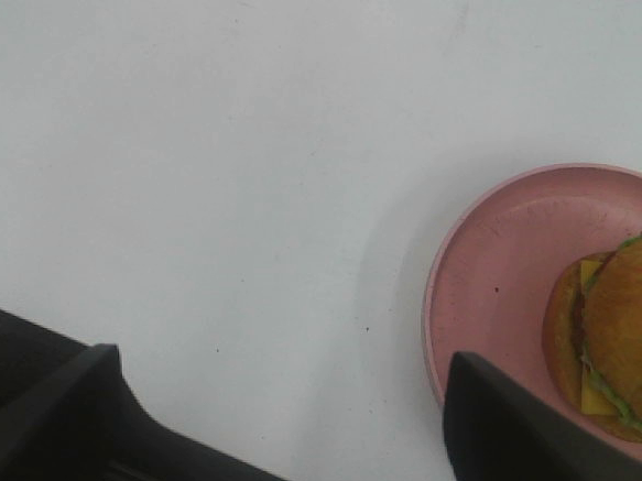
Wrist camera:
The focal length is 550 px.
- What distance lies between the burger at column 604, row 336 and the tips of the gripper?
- Measured from the fingertips, the burger at column 604, row 336 is 7.9 inches away.
